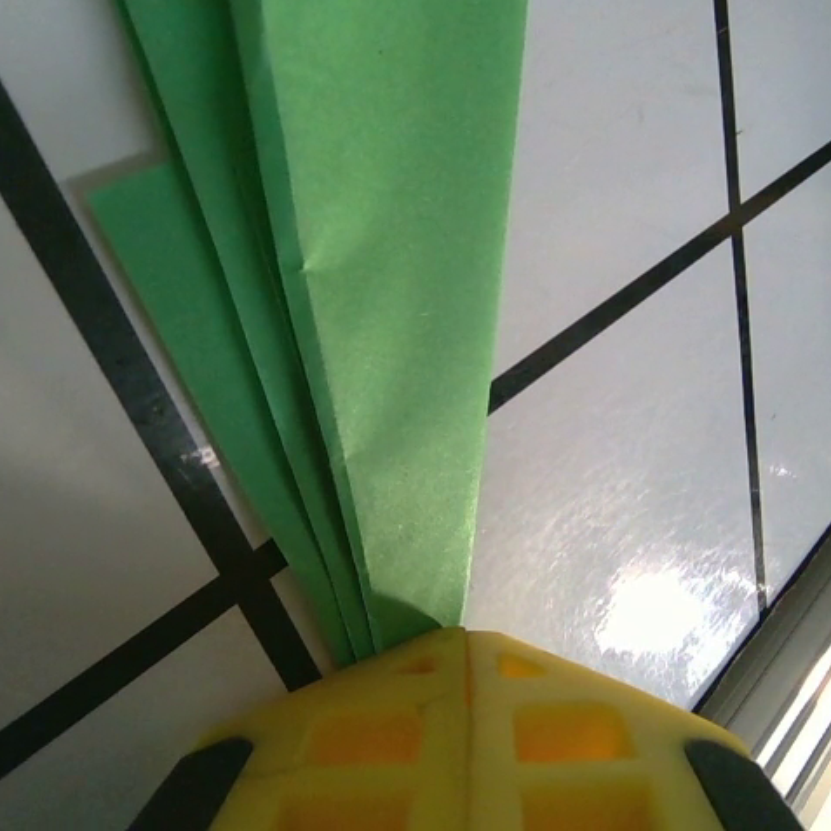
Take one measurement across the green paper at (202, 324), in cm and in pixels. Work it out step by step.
Physical span: about 4.5 cm
Edges: (129, 178), (328, 576)
Apparent span = sqrt((328 - 129)^2 + (576 - 178)^2) = 445 px
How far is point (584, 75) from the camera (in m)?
0.09
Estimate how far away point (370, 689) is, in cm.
7.4
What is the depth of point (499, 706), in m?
0.07
